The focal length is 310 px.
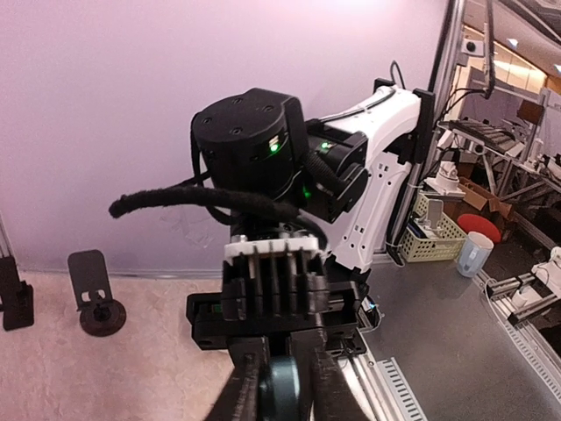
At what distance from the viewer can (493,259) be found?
2212 millimetres

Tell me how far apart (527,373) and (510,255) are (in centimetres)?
245.4

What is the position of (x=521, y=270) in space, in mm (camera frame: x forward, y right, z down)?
(2106, 2090, 517)

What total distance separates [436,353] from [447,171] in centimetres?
94.8

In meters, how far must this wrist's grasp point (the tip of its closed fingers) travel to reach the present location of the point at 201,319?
0.086

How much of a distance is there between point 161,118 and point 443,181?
117.8 centimetres

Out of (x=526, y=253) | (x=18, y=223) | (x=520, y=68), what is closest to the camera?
(x=18, y=223)

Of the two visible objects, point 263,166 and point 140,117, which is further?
point 140,117

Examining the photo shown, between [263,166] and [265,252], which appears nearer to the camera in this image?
[265,252]

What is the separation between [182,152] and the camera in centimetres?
57.3

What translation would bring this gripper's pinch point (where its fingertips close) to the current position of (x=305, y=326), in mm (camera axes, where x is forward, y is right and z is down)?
(58, 11, 9)

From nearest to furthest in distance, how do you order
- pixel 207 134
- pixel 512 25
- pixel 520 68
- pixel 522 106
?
pixel 207 134
pixel 522 106
pixel 512 25
pixel 520 68

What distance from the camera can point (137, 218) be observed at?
0.620 meters

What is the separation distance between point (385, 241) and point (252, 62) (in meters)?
0.566

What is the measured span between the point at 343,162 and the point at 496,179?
151.19 inches

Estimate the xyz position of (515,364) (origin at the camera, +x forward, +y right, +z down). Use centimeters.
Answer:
(48.3, 51.4, 33.6)

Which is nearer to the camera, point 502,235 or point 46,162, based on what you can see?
point 46,162

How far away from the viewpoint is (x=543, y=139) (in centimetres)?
246.6

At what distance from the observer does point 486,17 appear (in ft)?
1.380

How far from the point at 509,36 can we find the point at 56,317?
537.4 centimetres

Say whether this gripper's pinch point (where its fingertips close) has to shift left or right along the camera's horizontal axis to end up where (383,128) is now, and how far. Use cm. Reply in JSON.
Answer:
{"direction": "right", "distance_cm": 10.7}

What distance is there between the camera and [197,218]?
662 millimetres

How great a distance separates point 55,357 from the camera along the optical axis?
38.7cm

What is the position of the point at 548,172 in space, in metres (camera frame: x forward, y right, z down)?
(2.291, 2.689, -0.392)

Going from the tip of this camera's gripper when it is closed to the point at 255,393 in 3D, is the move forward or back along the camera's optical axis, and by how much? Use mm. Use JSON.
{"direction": "back", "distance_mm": 27}

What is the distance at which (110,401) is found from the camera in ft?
1.169

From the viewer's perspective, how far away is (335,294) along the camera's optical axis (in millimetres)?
169
